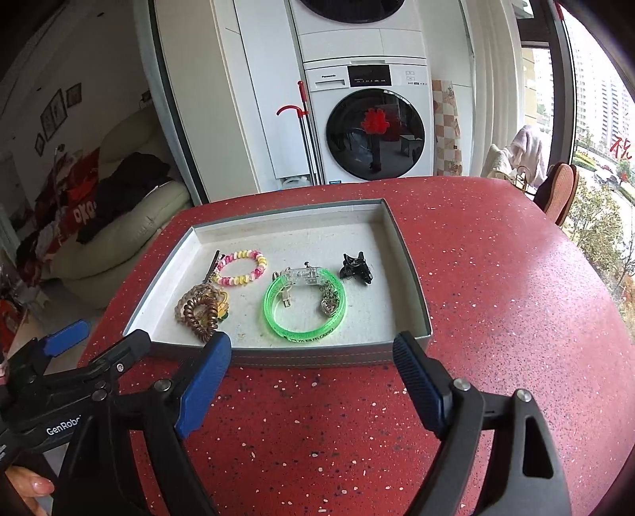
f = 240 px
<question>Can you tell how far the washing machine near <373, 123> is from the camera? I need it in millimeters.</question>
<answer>998 millimeters.</answer>
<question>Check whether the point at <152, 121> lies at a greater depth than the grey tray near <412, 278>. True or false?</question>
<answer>True.</answer>
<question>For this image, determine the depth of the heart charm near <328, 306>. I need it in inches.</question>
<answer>9 inches.</answer>
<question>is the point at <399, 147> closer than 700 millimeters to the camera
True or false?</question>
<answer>False.</answer>
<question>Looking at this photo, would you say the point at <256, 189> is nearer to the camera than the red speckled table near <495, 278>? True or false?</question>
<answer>False.</answer>
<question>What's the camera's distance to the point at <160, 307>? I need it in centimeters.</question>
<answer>26 centimeters.</answer>
